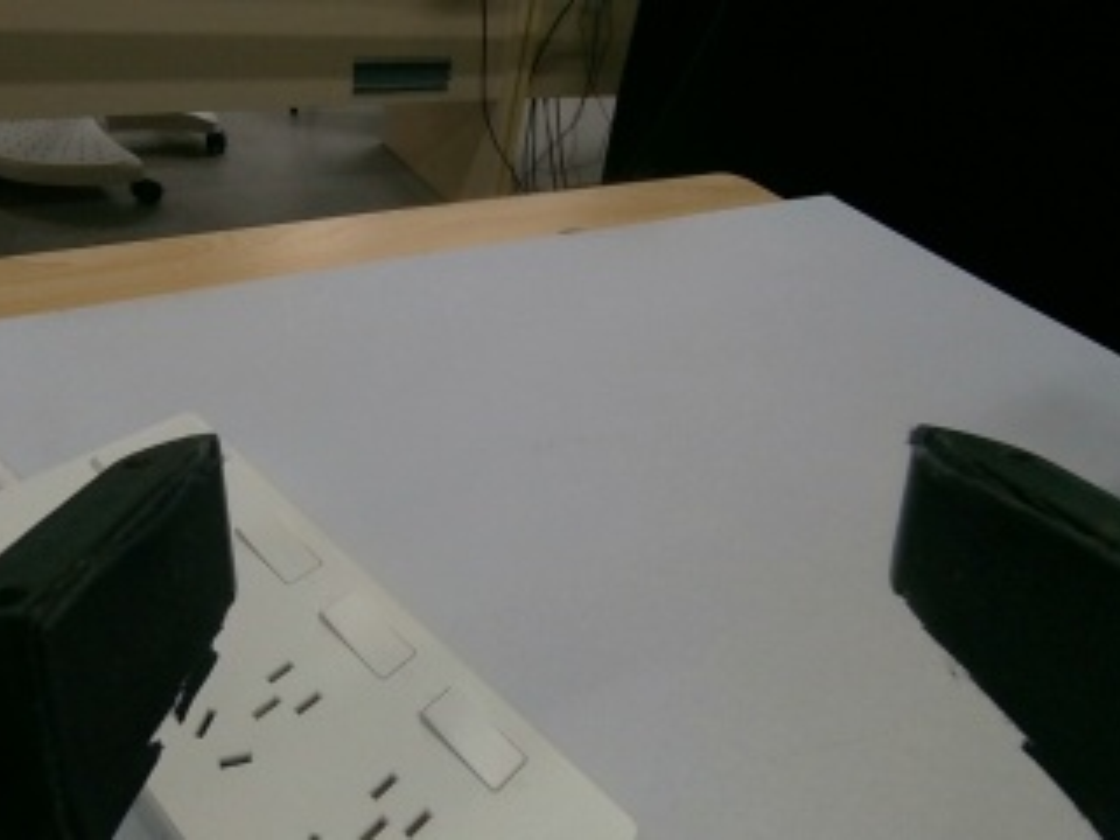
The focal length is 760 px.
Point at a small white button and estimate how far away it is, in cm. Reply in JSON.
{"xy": [453, 715], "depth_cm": 21.2}
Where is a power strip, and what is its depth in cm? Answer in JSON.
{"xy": [344, 740], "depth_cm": 20.2}
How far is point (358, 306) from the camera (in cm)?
40.7
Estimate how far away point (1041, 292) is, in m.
0.839
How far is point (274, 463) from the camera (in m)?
0.310
